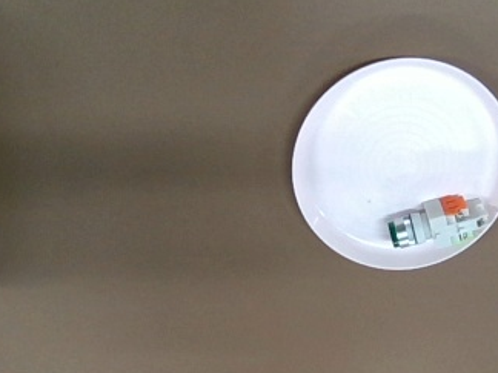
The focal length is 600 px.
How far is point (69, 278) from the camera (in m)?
0.568
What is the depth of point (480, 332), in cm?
59.8
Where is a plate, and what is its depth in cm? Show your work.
Pixel: (409, 132)
Edges: (404, 59), (404, 269)
Span in the image = 269 - 59 = 210 px
Actual span ≈ 18.2 cm
Depth = focal length × actual span / span in the image = 600 × 18.2 / 210 = 52.0 cm
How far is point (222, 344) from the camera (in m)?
0.605
